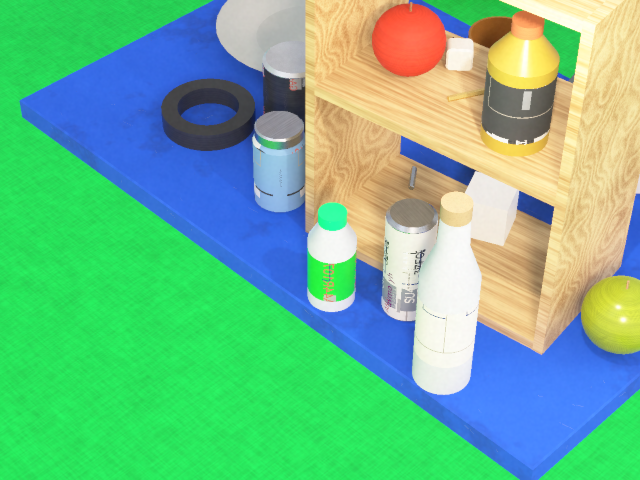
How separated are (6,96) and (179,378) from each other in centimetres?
99.7

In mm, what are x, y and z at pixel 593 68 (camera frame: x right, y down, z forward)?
(239, -150, 1248)

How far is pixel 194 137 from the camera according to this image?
171.6cm

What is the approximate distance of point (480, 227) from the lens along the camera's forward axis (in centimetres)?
158.3

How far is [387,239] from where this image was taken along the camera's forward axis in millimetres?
1453

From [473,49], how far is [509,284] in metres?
0.255

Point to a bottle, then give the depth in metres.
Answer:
(519, 89), 1.338 metres

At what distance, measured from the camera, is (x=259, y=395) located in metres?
2.658

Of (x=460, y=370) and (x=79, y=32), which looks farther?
(x=79, y=32)

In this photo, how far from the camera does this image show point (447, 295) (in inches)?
53.06

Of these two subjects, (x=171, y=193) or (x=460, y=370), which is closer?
(x=460, y=370)

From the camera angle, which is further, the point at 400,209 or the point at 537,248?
the point at 537,248

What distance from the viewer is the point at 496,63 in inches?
52.73

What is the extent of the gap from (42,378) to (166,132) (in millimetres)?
1072

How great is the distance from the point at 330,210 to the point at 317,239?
0.109 ft

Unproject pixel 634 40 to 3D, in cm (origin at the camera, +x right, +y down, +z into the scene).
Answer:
(28.7, -18.2, 130.3)

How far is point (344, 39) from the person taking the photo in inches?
58.45

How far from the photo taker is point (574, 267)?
1446mm
